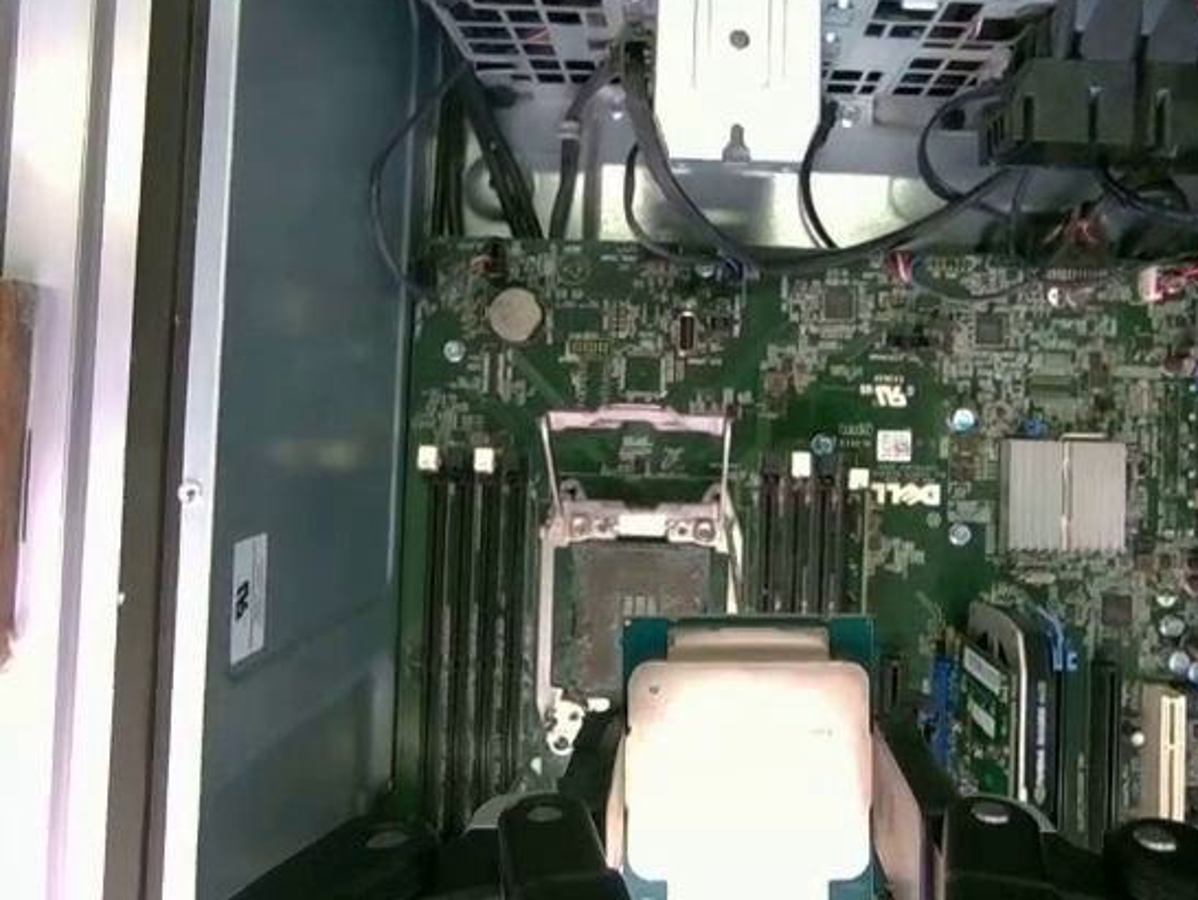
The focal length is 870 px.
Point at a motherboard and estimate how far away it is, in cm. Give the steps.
Pixel: (650, 437)
Edges: (404, 532), (1191, 551)
Size in the image = sqrt((1191 - 404)**2 + (551 - 532)**2) = 787 px
Actual size ~ 30.1 cm
Depth = focal length * actual size / size in the image = 870 * 30.1 / 787 = 33.3 cm
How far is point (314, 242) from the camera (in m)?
0.25
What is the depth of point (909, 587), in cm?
33.1
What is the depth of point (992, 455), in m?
0.33
